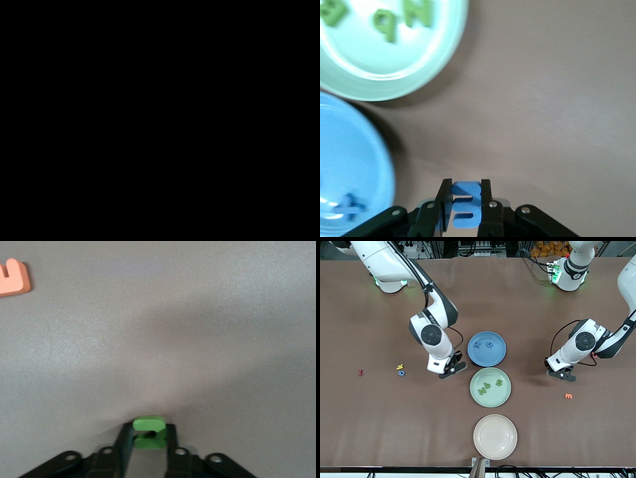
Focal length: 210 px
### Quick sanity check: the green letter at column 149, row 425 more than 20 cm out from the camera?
No.

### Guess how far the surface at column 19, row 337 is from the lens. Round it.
15 cm.

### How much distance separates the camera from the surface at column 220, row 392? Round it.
15 cm.

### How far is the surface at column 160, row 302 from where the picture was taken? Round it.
15 cm.

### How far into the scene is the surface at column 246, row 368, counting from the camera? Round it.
15 cm.

